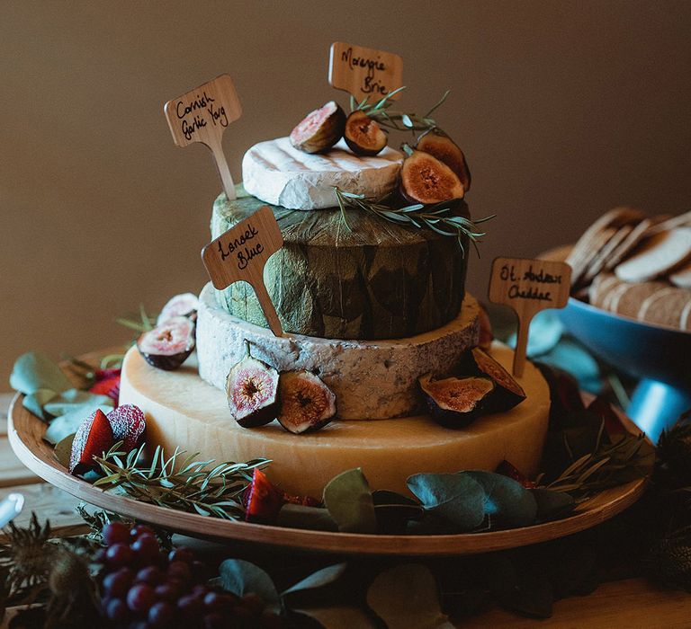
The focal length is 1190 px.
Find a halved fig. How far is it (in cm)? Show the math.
Location: (252, 391)
Endpoints: (246, 341), (255, 426)
Apparent span = √((255 - 246)² + (426 - 341)²) = 85 px
Physical span ≈ 5.3 cm
Distance from the camera = focal length × physical span / apparent span = 1190 × 5.3 / 85 = 74.2 cm
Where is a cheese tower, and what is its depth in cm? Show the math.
Location: (340, 332)
Endpoints: (214, 217), (531, 473)
Apparent span = √((531 - 214)² + (473 - 217)²) = 407 px
Physical span ≈ 25.7 cm
Distance from the camera = focal length × physical span / apparent span = 1190 × 25.7 / 407 = 75.1 cm
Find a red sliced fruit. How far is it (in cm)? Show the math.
Location: (90, 442)
Endpoints: (75, 473), (103, 414)
Apparent span = √((103 - 75)² + (473 - 414)²) = 65 px
Physical span ≈ 4.1 cm
Distance from the camera = focal length × physical span / apparent span = 1190 × 4.1 / 65 = 75.1 cm
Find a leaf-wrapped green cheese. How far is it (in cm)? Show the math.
Location: (348, 274)
Endpoints: (211, 236), (463, 292)
Apparent span = √((463 - 211)² + (292 - 236)²) = 258 px
Physical span ≈ 16.2 cm
Distance from the camera = focal length × physical span / apparent span = 1190 × 16.2 / 258 = 74.7 cm
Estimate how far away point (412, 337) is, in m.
0.765
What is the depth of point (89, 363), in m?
0.955
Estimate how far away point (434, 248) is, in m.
0.754
